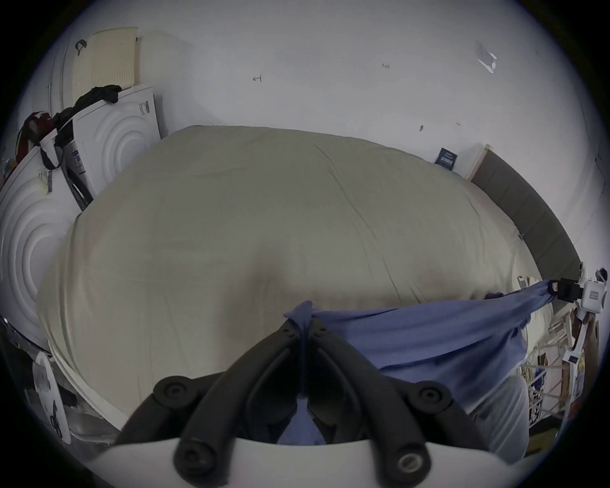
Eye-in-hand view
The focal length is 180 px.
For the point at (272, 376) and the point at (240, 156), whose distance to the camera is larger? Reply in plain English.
My answer is the point at (240, 156).

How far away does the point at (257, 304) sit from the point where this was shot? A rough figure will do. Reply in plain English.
The depth is 0.23 m.

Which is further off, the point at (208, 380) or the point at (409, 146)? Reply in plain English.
Looks like the point at (409, 146).

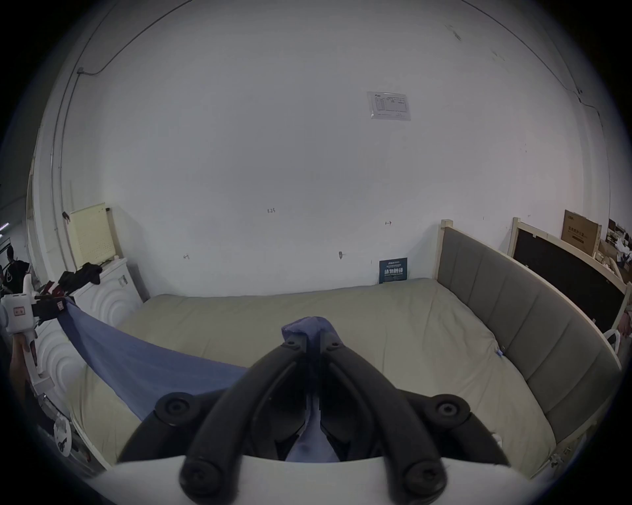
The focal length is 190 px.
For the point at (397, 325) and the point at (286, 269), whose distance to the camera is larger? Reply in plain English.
My answer is the point at (286, 269).

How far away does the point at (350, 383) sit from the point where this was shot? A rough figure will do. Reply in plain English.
The depth is 0.06 m.

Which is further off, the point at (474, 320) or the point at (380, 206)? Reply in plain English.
Looks like the point at (380, 206).

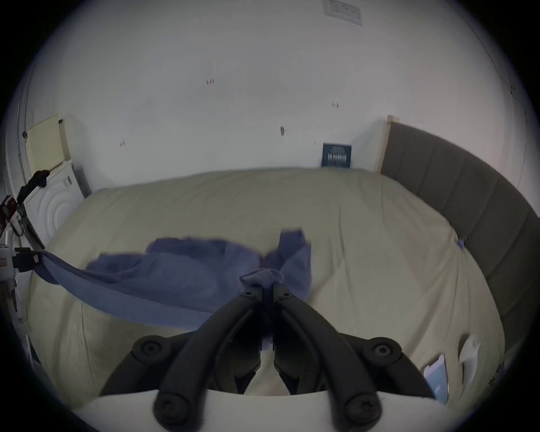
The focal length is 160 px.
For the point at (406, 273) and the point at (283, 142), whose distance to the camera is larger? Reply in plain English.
My answer is the point at (283, 142).

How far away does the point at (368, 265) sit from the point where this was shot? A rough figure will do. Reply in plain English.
The depth is 0.29 m.

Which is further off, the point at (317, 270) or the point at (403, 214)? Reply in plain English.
Looks like the point at (403, 214).

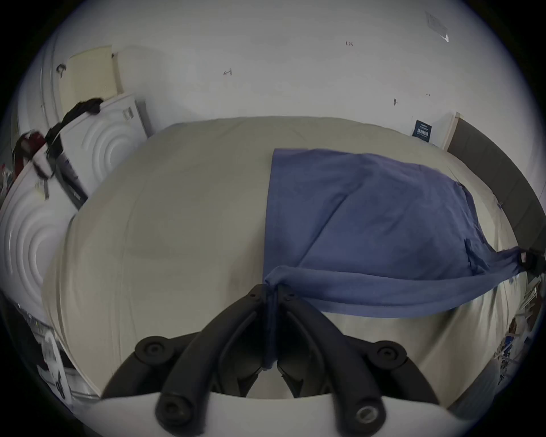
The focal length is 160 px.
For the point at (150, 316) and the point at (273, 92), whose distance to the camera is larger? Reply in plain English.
My answer is the point at (273, 92).

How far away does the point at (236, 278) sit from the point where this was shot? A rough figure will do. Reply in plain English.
The depth is 0.19 m.

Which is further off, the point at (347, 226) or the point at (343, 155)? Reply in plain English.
Looks like the point at (343, 155).

